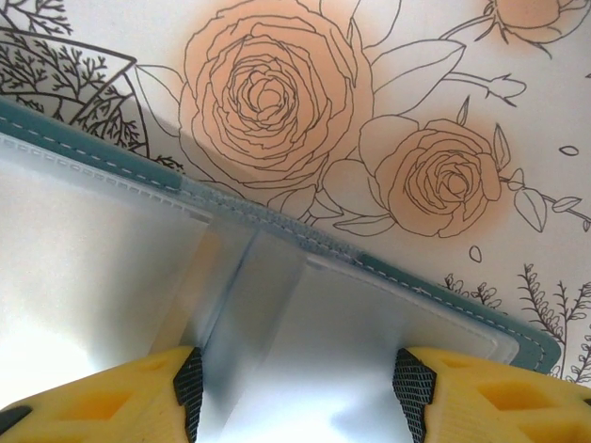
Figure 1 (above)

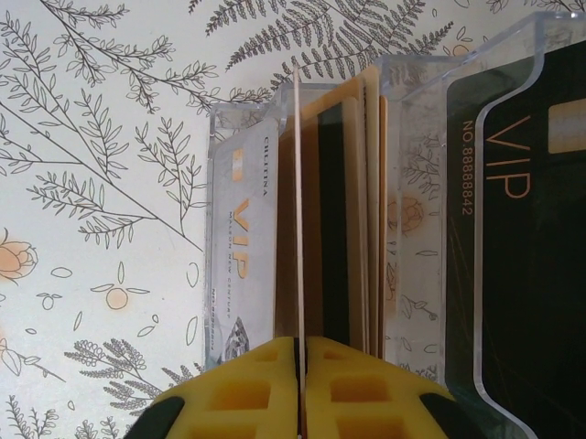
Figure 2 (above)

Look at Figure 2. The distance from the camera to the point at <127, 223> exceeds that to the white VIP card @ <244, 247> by 0.037 m.
